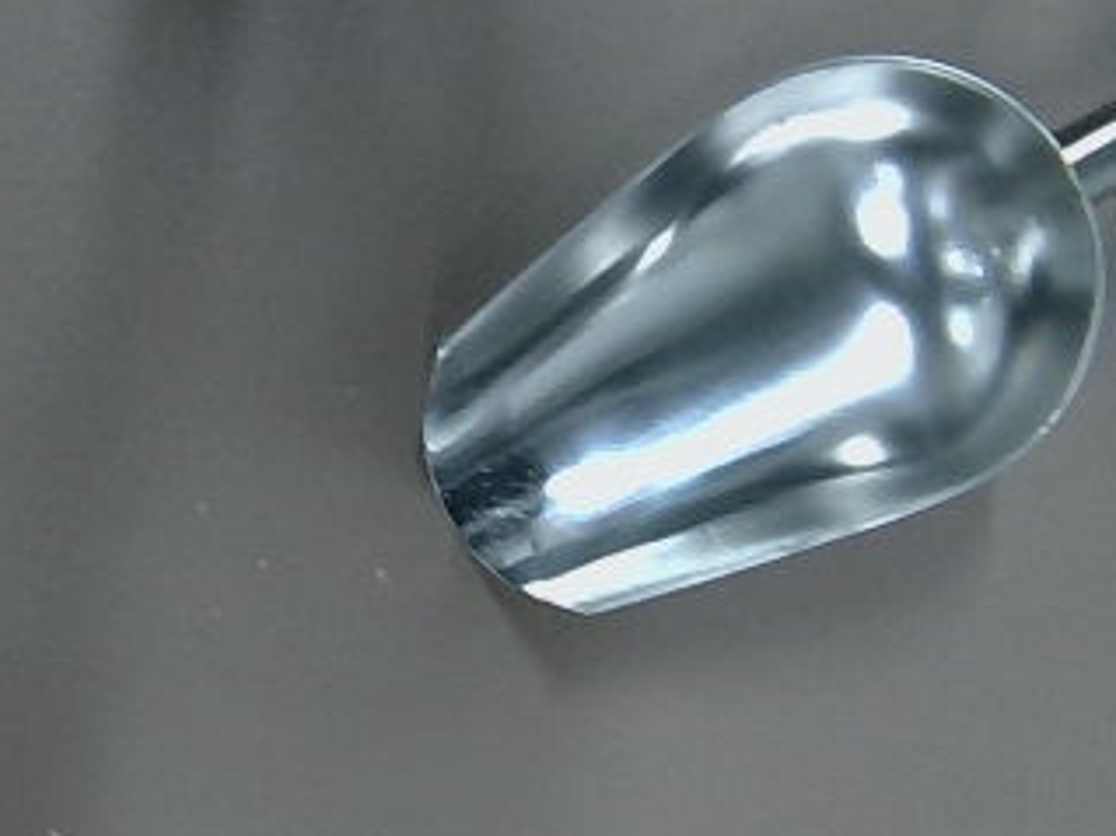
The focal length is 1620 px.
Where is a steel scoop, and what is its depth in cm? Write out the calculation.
Location: (823, 320)
Edge pixels: (861, 60), (1046, 429)
Span in pixels = sqrt((1046 - 861)^2 + (429 - 60)^2) = 413 px
Real span: about 9.0 cm
Distance = focal length * real span / span in pixels = 1620 * 9.0 / 413 = 35.3 cm
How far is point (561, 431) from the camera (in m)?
0.36
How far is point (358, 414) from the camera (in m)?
0.37
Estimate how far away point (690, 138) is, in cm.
35.2
